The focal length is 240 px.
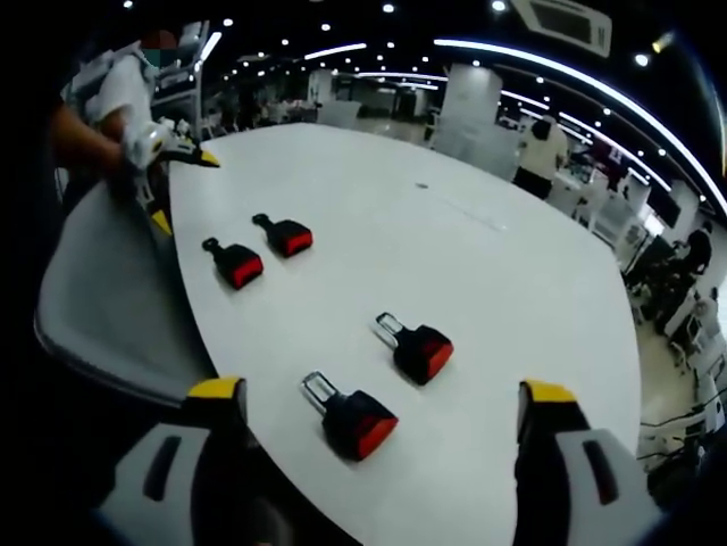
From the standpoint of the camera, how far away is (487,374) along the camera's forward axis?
0.768 ft

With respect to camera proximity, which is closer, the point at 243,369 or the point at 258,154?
the point at 243,369

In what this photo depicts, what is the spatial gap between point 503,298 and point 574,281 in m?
0.28

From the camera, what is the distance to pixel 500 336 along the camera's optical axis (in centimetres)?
27.8

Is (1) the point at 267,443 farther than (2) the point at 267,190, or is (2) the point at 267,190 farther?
(2) the point at 267,190

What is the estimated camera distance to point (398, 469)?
0.16 meters

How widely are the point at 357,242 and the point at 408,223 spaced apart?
0.13m

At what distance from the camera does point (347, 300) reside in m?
0.29

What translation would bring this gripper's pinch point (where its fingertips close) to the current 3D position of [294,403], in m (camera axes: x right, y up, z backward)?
(-0.073, -0.051, -0.065)

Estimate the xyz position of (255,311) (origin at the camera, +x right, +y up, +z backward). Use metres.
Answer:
(-0.138, -0.038, -0.260)

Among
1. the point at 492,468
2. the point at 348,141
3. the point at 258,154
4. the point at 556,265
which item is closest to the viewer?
the point at 492,468

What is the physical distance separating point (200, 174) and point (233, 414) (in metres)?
0.88

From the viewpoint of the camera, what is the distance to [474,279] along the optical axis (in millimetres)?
358

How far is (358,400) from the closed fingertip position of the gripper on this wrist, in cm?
6.2

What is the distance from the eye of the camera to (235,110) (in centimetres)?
339.3

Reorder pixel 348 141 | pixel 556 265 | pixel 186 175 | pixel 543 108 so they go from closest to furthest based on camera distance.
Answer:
pixel 556 265 < pixel 186 175 < pixel 348 141 < pixel 543 108

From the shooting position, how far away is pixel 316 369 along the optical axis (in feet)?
0.72

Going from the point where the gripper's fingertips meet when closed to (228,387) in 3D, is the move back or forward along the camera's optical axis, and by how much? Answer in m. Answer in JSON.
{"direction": "back", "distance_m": 0.056}

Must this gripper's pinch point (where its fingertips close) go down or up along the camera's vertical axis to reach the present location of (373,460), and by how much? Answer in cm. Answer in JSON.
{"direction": "down", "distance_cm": 9.0}

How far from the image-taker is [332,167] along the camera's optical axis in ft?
2.27

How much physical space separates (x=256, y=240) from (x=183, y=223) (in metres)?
0.21

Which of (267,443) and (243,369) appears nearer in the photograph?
(267,443)

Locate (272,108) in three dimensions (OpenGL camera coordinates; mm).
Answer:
(-2114, 3633, -3867)

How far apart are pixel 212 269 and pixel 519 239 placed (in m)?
0.64

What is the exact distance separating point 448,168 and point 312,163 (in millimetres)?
554

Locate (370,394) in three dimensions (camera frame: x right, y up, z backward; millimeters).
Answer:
(0, -108, -209)

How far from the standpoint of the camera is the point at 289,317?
26.2cm
